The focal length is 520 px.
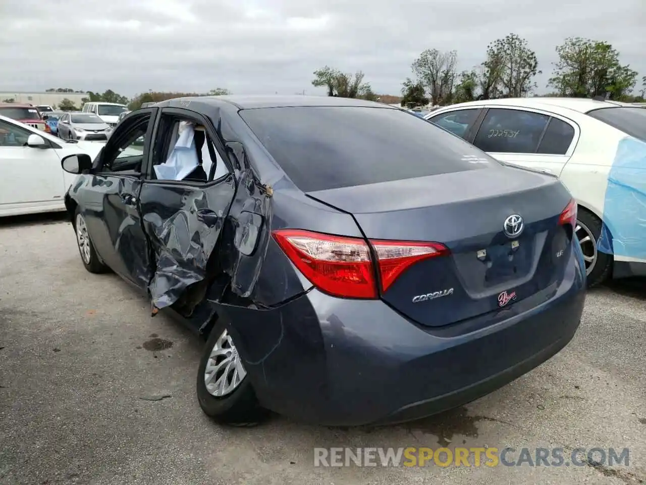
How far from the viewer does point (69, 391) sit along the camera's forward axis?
9.64ft

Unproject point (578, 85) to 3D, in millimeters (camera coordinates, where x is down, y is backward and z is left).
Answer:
(-7494, -24906, -12185)

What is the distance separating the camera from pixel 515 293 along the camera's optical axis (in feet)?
7.14

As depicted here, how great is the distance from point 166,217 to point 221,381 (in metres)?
0.97

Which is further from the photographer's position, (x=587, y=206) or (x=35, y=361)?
(x=587, y=206)

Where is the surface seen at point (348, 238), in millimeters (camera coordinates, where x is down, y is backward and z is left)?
(-15, -1871, -91)

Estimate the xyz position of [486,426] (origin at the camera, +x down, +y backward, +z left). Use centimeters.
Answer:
(91, -258, -81)

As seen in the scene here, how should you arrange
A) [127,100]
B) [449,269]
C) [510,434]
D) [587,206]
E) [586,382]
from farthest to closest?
[127,100]
[587,206]
[586,382]
[510,434]
[449,269]

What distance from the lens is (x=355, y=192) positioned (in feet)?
6.92

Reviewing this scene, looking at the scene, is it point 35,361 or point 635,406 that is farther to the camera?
point 35,361

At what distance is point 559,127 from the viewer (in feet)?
14.6

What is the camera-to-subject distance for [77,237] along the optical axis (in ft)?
16.7

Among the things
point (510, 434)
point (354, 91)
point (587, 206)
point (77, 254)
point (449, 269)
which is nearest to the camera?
point (449, 269)

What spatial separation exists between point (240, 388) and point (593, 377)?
2.04 meters

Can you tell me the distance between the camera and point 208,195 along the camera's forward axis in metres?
2.57

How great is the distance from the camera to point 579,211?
410 centimetres

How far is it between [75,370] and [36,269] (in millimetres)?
2507

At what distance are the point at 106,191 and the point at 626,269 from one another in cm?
390

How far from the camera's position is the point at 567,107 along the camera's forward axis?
455cm

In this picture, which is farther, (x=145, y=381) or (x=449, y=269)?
(x=145, y=381)

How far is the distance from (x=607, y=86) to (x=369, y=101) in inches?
989

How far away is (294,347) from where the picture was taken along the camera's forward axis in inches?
77.5

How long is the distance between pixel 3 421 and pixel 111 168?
218 centimetres
